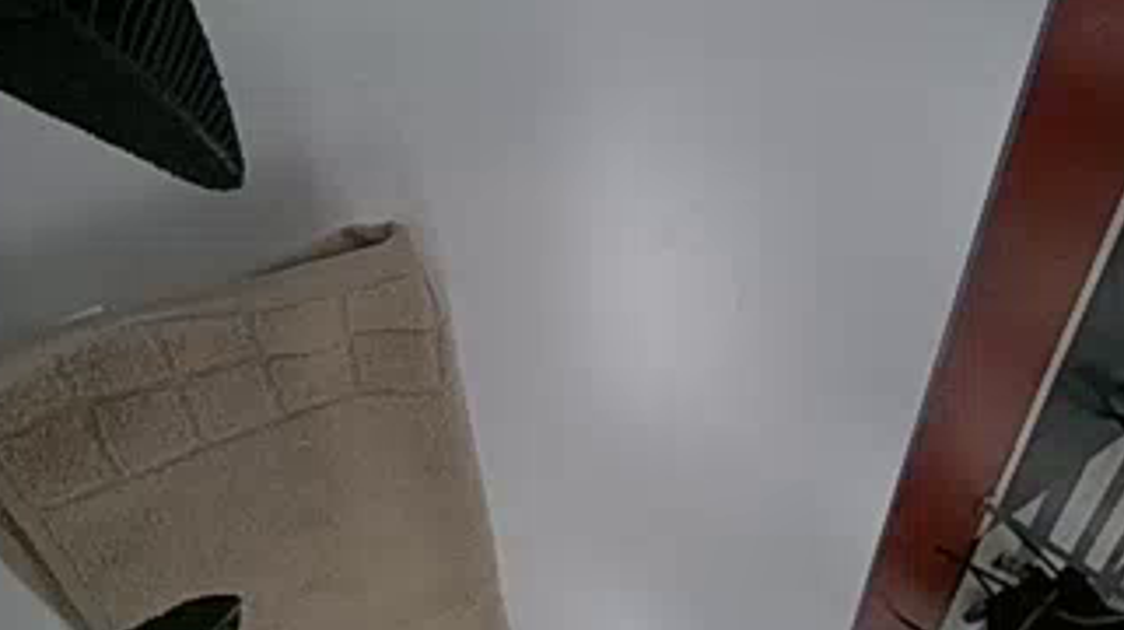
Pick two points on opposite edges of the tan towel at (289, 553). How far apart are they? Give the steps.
Physical size ≈ 17.6 cm
Edges: (54, 604), (485, 511)
Apparent size = √((485 − 54)² + (604 − 511)²) = 441 px
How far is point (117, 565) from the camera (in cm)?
27.3
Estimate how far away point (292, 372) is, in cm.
27.5
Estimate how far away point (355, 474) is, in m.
0.314
